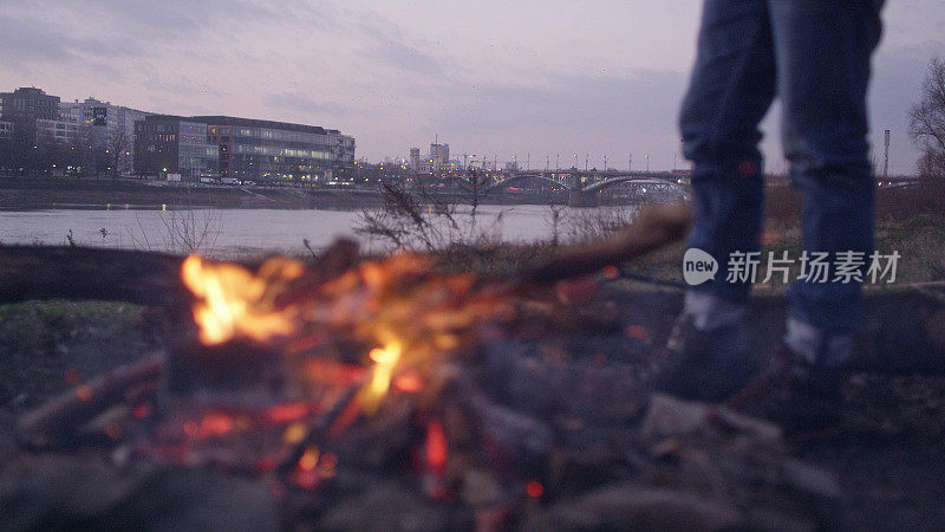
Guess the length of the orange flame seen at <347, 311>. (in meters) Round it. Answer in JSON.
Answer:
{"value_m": 0.5}
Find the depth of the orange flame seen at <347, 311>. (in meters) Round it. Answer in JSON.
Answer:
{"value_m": 1.3}
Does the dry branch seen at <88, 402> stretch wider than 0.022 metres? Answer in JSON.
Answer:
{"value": true}
